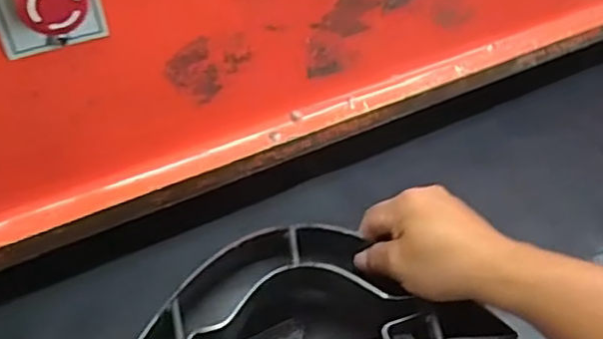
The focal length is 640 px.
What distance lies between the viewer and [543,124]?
2.235 feet

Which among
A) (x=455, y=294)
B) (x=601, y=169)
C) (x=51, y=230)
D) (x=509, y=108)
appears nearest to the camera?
(x=455, y=294)

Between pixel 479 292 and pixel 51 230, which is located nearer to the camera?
pixel 479 292

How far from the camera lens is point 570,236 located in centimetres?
58.1

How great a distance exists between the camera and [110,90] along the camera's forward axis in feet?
1.612

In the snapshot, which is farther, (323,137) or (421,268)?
(323,137)

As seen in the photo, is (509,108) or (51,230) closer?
(51,230)

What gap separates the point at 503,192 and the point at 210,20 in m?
0.340

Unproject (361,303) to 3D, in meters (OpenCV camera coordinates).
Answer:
(0.048, 0.106, 0.495)

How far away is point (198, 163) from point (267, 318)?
0.136m

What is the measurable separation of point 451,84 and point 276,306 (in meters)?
0.276

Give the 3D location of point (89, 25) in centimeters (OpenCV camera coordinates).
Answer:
(-13.1, -8.9, 41.4)

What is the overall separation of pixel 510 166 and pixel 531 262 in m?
0.287

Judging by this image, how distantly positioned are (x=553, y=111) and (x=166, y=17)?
450 millimetres

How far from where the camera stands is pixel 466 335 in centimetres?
41.6

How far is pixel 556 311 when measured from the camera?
361 millimetres

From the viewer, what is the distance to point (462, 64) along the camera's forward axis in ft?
2.034

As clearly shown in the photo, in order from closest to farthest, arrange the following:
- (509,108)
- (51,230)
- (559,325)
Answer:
(559,325) → (51,230) → (509,108)

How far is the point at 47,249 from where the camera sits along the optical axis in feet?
1.581

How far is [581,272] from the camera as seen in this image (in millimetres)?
361

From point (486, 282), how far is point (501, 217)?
0.241 m

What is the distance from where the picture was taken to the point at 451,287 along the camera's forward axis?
397mm

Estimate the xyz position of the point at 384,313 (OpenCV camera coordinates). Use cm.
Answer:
(6.5, 11.3, 48.8)
